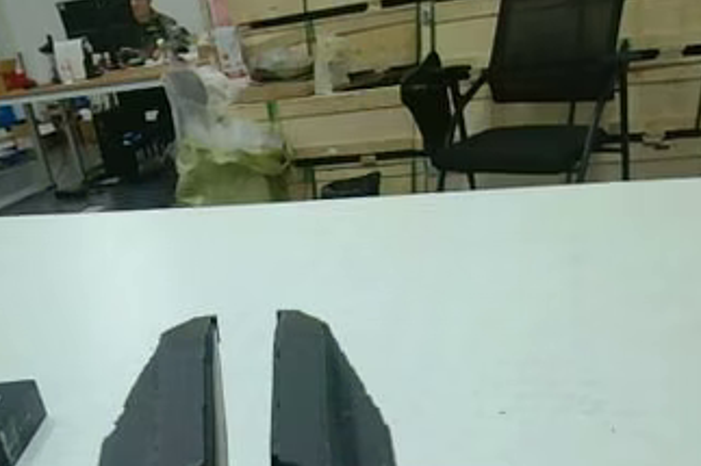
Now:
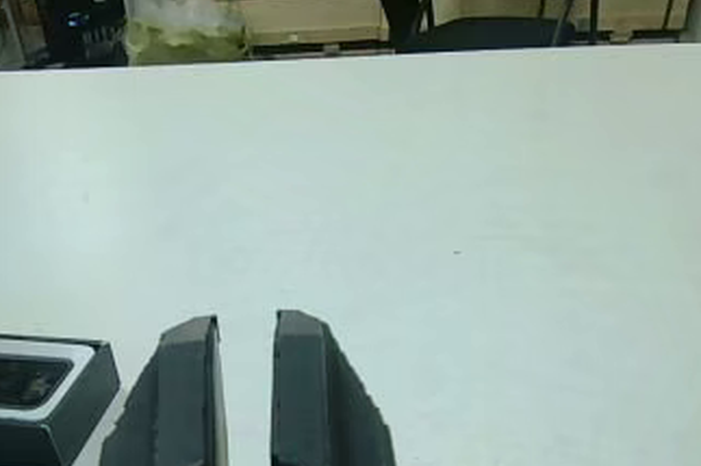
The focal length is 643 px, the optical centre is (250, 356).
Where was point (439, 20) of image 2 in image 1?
[471, 131]
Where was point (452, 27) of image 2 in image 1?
[484, 137]
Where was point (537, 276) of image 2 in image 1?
[569, 432]
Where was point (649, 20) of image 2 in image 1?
[681, 121]
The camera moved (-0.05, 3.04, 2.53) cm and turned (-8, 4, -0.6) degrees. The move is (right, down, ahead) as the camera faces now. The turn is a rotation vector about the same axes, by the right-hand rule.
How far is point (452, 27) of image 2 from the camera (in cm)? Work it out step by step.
Same point in image 1: (484, 137)
Lens distortion: small
Corrected for the turn = (484, 137) rotated by (8, -4, 0.6) degrees = (449, 40)
Disparity in y = 40 − 27 = 13 px
Pixels from centre = 40 − 356 = -316 px
Depth = (focal length × move down − pixels from centre × move ahead) / disparity = (643 × 3.04 − (-316) × 2.53) / 13 = (1954.72 − (-799.48)) / 13 = 2754.2 / 13 = 211.9 cm
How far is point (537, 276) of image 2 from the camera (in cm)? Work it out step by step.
Same point in image 1: (569, 432)
Lens distortion: small
Corrected for the turn = (569, 432) rotated by (8, -4, 0.6) degrees = (513, 344)
Disparity in y = 344 − 276 = 68 px
Pixels from centre = 344 − 356 = -12 px
Depth = (focal length × move down − pixels from centre × move ahead) / disparity = (643 × 3.04 − (-12) × 2.53) / 68 = (1954.72 − (-30.36)) / 68 = 1985.08 / 68 = 29.2 cm
